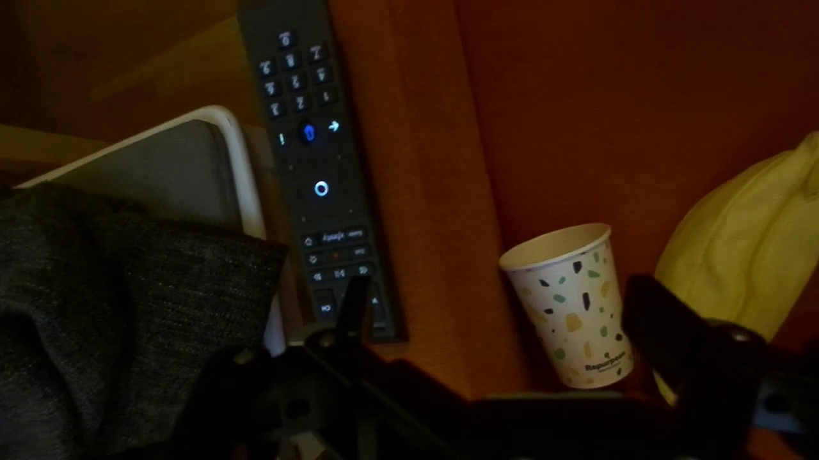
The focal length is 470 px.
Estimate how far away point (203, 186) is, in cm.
51.0
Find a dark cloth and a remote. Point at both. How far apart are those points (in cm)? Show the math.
Dark cloth: at (160, 319), depth ≈ 45.3 cm
Remote: at (320, 172), depth ≈ 22.5 cm
Offset in the image plane ≈ 22.9 cm
Depth offset = 45.3 - 22.5 = 22.8 cm
Straight-line distance = sqrt(offset in the image plane^2 + depth offset^2) = sqrt(22.9^2 + 22.8^2) = 32.3 cm
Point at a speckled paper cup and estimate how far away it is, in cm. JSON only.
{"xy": [569, 306], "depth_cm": 34.3}
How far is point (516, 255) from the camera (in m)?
0.39
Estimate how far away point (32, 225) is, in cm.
40.8
